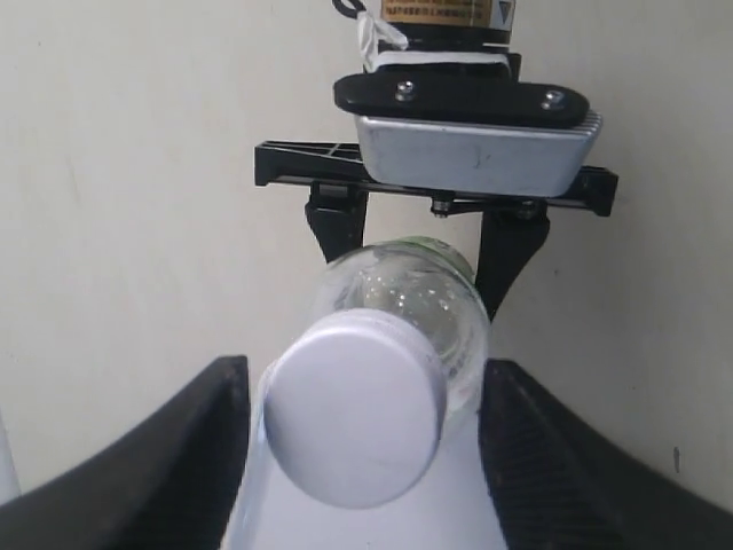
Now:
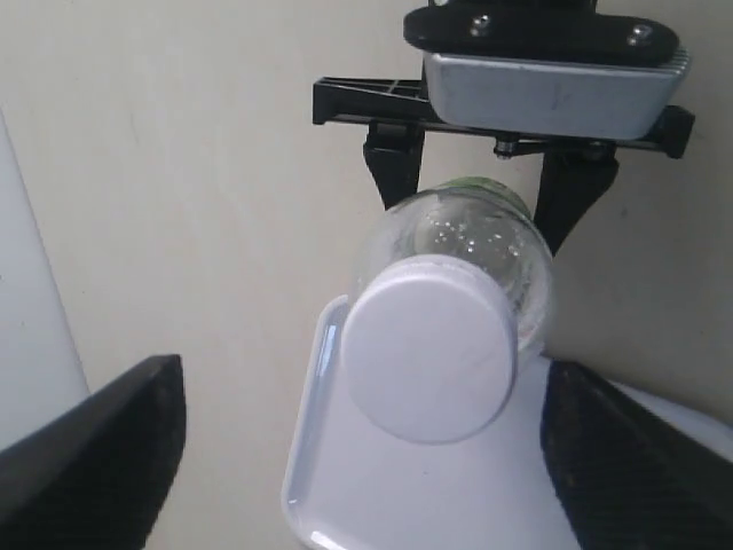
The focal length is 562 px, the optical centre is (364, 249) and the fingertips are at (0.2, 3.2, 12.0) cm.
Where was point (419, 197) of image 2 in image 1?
[356, 253]
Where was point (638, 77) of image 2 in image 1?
[553, 138]
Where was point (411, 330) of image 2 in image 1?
[336, 385]
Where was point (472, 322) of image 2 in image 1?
[397, 378]
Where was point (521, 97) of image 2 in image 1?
[445, 157]
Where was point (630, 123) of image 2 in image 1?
[550, 180]
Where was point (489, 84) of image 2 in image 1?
[415, 145]
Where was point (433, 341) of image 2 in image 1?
[359, 396]
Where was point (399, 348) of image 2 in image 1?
[323, 404]
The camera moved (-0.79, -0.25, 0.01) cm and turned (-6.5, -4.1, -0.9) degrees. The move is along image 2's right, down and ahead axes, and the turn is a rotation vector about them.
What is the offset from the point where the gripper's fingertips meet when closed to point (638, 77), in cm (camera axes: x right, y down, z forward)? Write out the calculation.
Match in image 1: (553, 138)
Lens distortion: small
Without the rotation = (553, 138) rotated by (6.5, 4.1, 0.9) degrees = (608, 69)
Shift in x = 608 − 638 = -30 px
Pixels from centre = 608 − 364 = 244 px
Depth = (focal length × move right − pixels from centre × move ahead) ÷ shift = (562 × (-0.79) − 244 × 0.01) ÷ (-30) = (-443.98 − 2.44) ÷ (-30) = -446.42 ÷ (-30) = 14.9 cm
Right of the camera = (x − centre x) × depth ÷ focal length = (638 − 364) × 14.9 ÷ 562 = 7.3 cm
Down from the camera = (y − centre y) × depth ÷ focal length = (77 − 249) × 14.9 ÷ 562 = -4.6 cm
Offset = (right, down, depth) − fingertips = (7.3, -4.6, 14.9) − (0.2, 3.2, 12.0) = (7.1, -7.8, 2.9) cm
Between the fingers? no
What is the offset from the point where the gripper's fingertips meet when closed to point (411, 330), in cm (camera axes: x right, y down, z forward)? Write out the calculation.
Match in image 1: (336, 385)
Lens distortion: small
Without the rotation = (336, 385) rotated by (6.5, 4.1, 0.9) degrees = (375, 319)
Shift in x = 375 − 411 = -36 px
Pixels from centre = 375 − 364 = 11 px
Depth = (focal length × move right − pixels from centre × move ahead) ÷ shift = (562 × (-0.79) − 11 × 0.01) ÷ (-36) = (-443.98 − 0.11) ÷ (-36) = -444.09 ÷ (-36) = 12.3 cm
Right of the camera = (x − centre x) × depth ÷ focal length = (411 − 364) × 12.3 ÷ 562 = 1.0 cm
Down from the camera = (y − centre y) × depth ÷ focal length = (330 − 249) × 12.3 ÷ 562 = 1.8 cm
Offset = (right, down, depth) − fingertips = (1.0, 1.8, 12.3) − (0.2, 3.2, 12.0) = (0.8, -1.4, 0.3) cm
Between the fingers? maybe
